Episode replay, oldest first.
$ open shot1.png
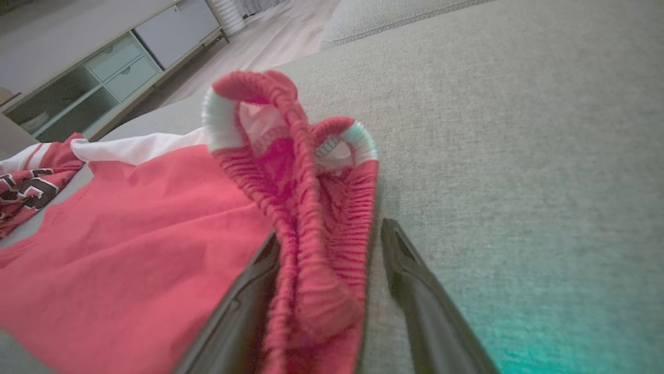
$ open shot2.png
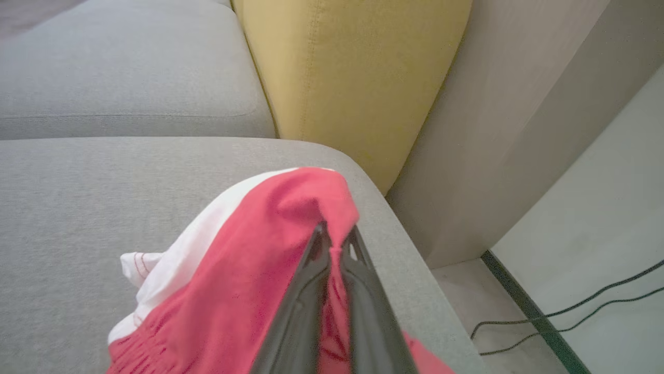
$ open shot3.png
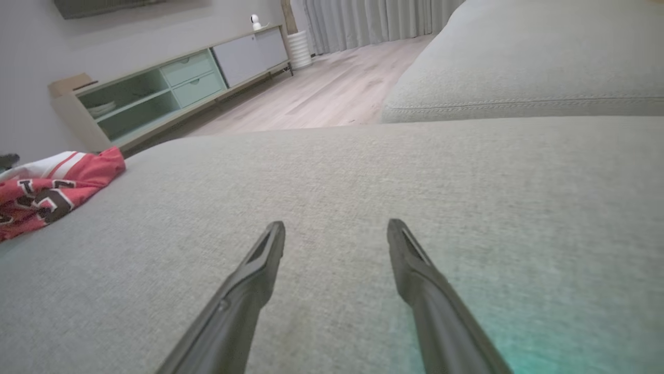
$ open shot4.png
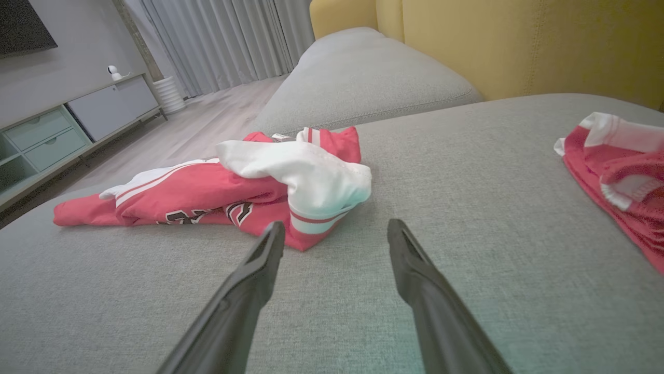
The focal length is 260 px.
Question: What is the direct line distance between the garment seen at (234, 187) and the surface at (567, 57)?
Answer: The distance from the garment seen at (234, 187) to the surface at (567, 57) is 58.1 centimetres.

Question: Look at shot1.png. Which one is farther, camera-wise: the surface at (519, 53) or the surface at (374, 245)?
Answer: Of the surface at (519, 53) and the surface at (374, 245), the camera is farther from the surface at (519, 53).

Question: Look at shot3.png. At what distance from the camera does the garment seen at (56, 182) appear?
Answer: Seen from the camera, the garment seen at (56, 182) lies at a depth of 28.4 centimetres.

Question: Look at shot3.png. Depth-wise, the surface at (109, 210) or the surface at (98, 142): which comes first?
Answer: Looking at the surface at (109, 210) and the surface at (98, 142), what sits nearer the lens is the surface at (109, 210).

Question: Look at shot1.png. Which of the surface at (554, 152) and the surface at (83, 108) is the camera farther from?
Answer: Of the pair the surface at (554, 152) and the surface at (83, 108), the one farther out is the surface at (83, 108).

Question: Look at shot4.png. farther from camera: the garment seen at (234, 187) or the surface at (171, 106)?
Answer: Of the pair the garment seen at (234, 187) and the surface at (171, 106), the one farther out is the surface at (171, 106).

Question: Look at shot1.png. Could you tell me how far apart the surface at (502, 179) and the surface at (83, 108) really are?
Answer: The distance separating the surface at (502, 179) and the surface at (83, 108) is roughly 233.4 centimetres.

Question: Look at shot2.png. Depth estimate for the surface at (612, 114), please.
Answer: In camera coordinates, the surface at (612, 114) has a depth of 42.9 centimetres.

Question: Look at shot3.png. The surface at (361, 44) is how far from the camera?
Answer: The estimated depth of the surface at (361, 44) from the camera is 330.1 centimetres.

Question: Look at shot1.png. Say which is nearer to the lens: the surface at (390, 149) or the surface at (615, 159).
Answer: Depth-wise, of the surface at (390, 149) and the surface at (615, 159), the nearer is the surface at (615, 159).

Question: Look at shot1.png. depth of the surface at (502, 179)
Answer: In camera coordinates, the surface at (502, 179) has a depth of 9.4 centimetres.

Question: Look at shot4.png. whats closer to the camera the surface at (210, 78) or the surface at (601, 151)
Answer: Between the surface at (601, 151) and the surface at (210, 78), the nearer to the camera turns out to be the surface at (601, 151).

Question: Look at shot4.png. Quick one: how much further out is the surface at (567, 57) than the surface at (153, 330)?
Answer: Relative to the camera, the surface at (567, 57) is deeper than the surface at (153, 330) by 24.8 centimetres.

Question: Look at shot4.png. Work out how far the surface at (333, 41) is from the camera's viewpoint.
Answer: The photo places the surface at (333, 41) at a depth of 157.2 centimetres.

